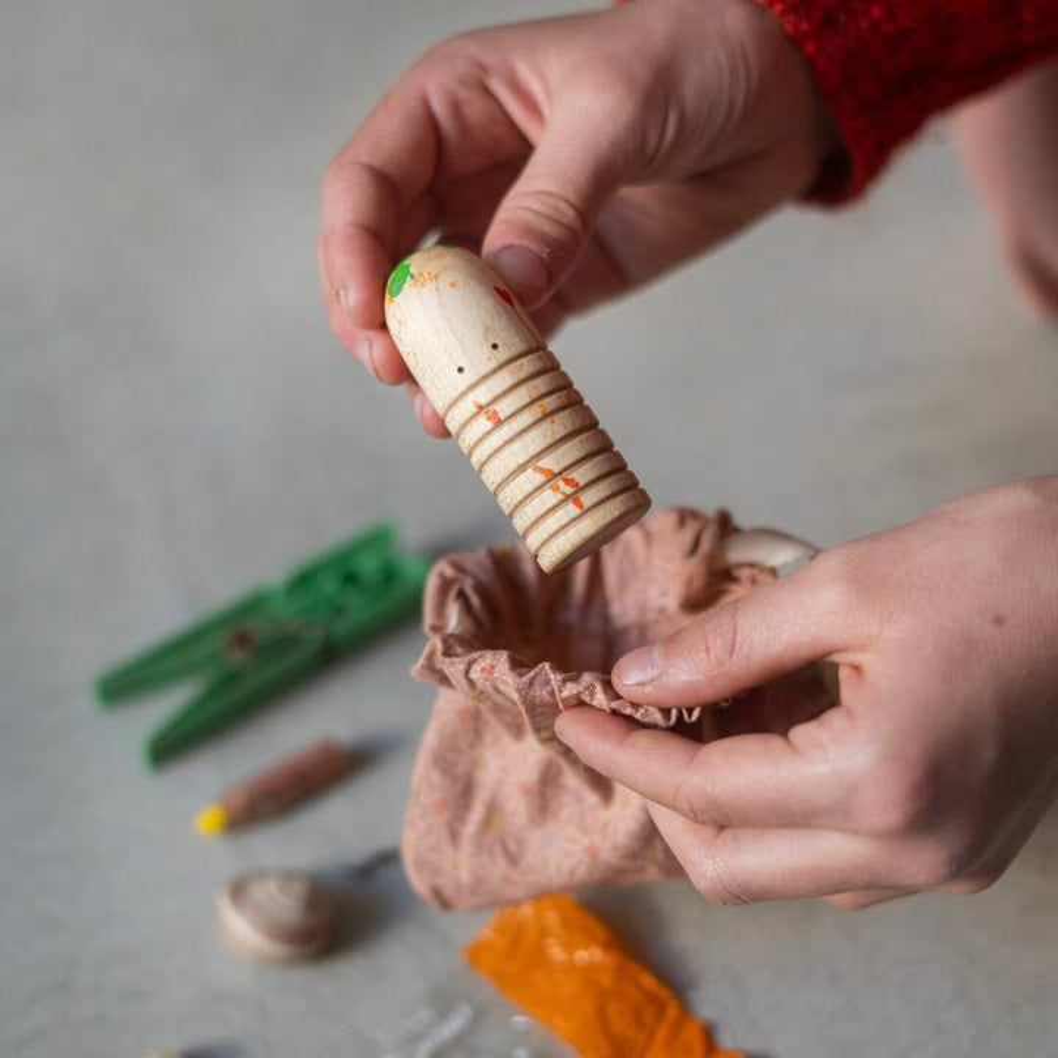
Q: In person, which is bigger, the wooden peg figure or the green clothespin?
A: The green clothespin
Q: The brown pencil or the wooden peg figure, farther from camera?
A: The brown pencil
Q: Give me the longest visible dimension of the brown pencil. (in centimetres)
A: Around 3.9 cm
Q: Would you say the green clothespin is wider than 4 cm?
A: No
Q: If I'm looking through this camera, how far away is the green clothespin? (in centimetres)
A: Around 48.7 cm
